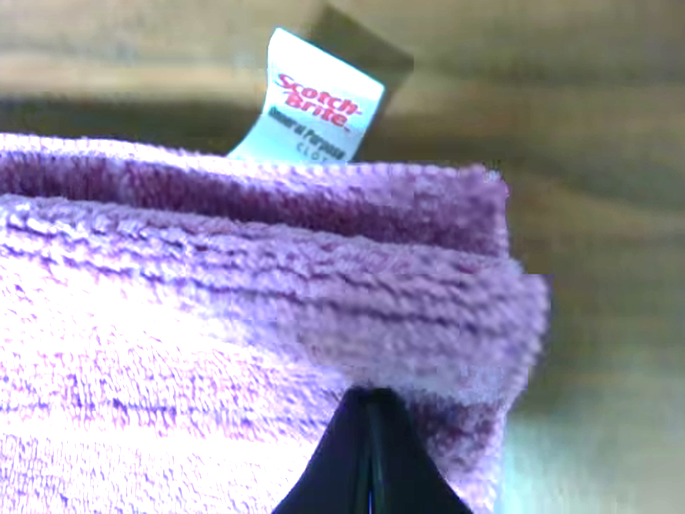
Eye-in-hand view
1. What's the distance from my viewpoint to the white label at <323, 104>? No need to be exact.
9 centimeters, roughly.
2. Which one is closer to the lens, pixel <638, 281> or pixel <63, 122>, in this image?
Going with pixel <638, 281>.
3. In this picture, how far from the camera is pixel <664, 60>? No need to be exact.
Pixel <664, 60> sits about 8 centimeters away.
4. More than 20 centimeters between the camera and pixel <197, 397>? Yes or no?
no
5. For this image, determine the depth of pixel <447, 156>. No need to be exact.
Approximately 9 centimeters.
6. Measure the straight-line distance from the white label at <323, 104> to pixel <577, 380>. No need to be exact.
Estimated: 7 centimeters.
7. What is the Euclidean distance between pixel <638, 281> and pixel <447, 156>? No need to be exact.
Around 4 centimeters, point to point.
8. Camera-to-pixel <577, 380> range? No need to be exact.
It's 9 centimeters away.
